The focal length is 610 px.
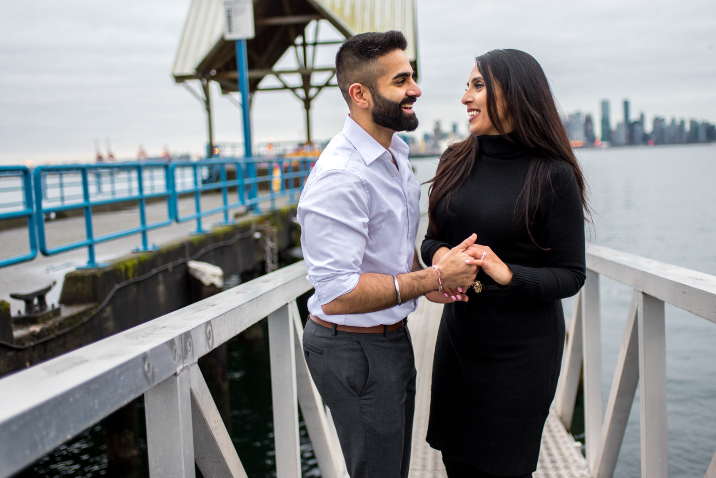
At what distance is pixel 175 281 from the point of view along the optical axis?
23.7ft

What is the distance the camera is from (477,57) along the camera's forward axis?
2094 millimetres

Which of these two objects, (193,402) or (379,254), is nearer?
(193,402)

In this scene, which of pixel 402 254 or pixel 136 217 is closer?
pixel 402 254

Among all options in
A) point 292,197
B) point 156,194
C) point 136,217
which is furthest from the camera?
point 292,197

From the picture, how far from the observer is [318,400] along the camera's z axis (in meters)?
2.65

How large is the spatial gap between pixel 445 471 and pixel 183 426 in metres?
2.05

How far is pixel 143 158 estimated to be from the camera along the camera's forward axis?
26293mm

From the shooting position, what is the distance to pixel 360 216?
1664mm

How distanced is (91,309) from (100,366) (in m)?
4.71

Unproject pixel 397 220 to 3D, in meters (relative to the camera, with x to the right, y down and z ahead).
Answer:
(0.12, -0.06, 1.84)

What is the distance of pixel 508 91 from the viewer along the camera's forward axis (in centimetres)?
199

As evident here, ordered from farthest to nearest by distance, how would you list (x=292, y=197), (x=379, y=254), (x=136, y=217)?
(x=292, y=197) → (x=136, y=217) → (x=379, y=254)

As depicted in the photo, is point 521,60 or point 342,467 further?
point 342,467

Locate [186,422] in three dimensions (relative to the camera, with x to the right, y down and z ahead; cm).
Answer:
(-39, 42, 142)

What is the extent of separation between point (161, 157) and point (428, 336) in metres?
25.8

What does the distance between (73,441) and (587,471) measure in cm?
528

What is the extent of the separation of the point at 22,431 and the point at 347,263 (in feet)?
2.93

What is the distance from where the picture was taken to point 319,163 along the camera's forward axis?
178cm

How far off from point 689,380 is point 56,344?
871 centimetres

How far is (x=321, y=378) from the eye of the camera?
186cm

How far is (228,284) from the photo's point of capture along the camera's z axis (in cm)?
1113

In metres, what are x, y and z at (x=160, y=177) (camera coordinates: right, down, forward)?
(-4.71, -1.48, 14.72)
